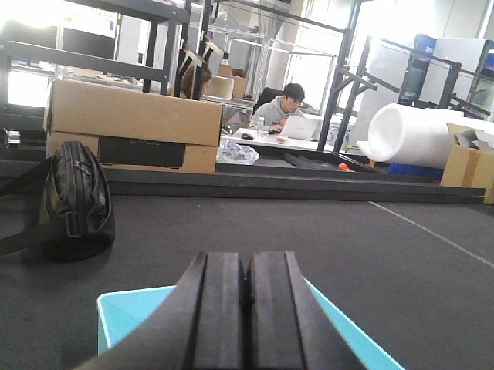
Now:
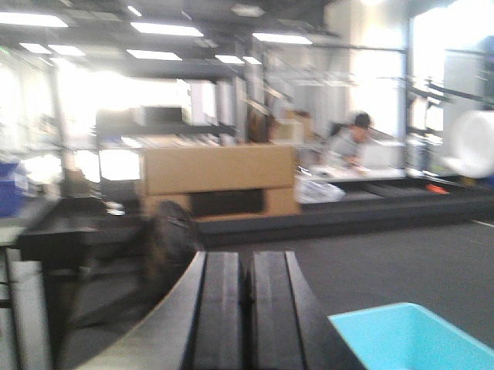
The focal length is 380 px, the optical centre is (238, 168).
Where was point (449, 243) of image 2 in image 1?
[343, 219]
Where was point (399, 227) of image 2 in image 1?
[304, 198]
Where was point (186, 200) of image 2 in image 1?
[95, 143]
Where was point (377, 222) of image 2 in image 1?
[286, 191]
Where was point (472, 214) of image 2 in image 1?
[368, 195]
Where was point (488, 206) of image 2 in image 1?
[383, 190]
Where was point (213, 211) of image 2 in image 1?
[125, 158]
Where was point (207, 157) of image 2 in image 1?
[126, 100]
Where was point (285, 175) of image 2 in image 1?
[207, 133]
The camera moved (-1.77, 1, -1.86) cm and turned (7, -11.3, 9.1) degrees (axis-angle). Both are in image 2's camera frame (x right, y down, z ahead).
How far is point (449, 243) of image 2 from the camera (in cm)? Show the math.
In image 1: (343, 219)
Lens distortion: small
Corrected for the turn = (343, 219) rotated by (-7, 11.3, -9.1) degrees = (445, 248)
Parallax in y = 248 − 243 = 5 px, too small to triangulate
Depth ≈ 108.9 cm
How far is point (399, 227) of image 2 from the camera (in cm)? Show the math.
In image 1: (304, 198)
Lens distortion: small
Corrected for the turn = (304, 198) rotated by (-7, 11.3, -9.1) degrees = (395, 231)
Parallax in x = 395 − 399 = -4 px, too small to triangulate
Depth ≈ 123.0 cm
